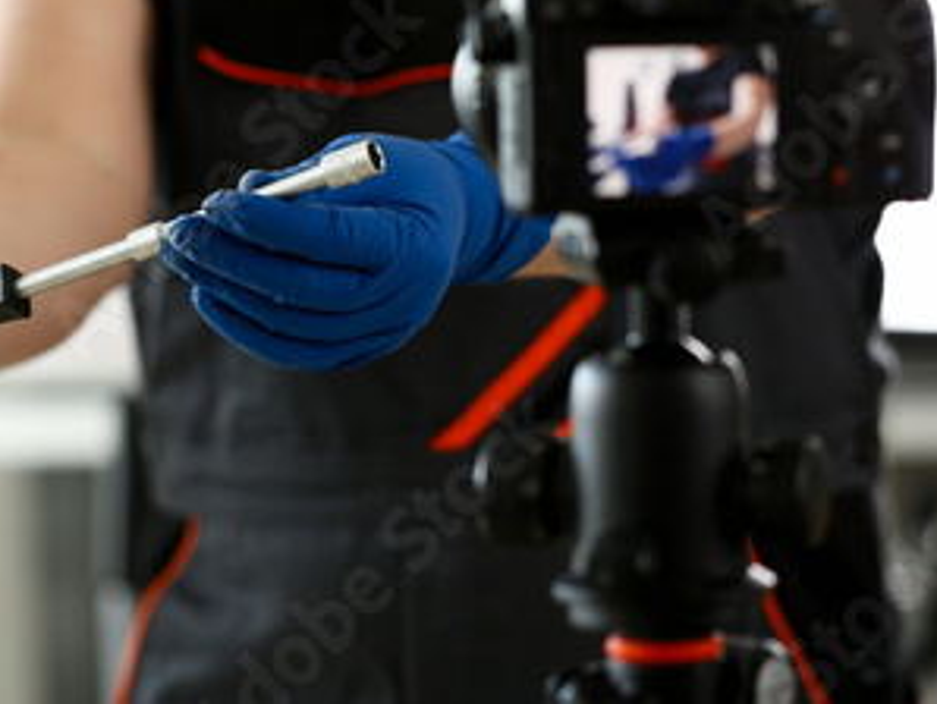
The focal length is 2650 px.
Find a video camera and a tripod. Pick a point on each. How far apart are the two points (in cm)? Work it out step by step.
Video camera: pixel (696, 26), depth: about 85.7 cm
Tripod: pixel (665, 485), depth: about 91.6 cm
Offset in the image plane: about 15.5 cm
Depth offset = 91.6 - 85.7 = 5.9 cm
Distance = sqrt(offset in the image plane^2 + depth offset^2) = sqrt(15.5^2 + 5.9^2) = 16.6 cm
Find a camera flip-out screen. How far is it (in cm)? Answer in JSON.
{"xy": [680, 121], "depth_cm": 85.2}
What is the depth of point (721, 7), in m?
0.862
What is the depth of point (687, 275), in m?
0.892
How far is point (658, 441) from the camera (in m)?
0.916
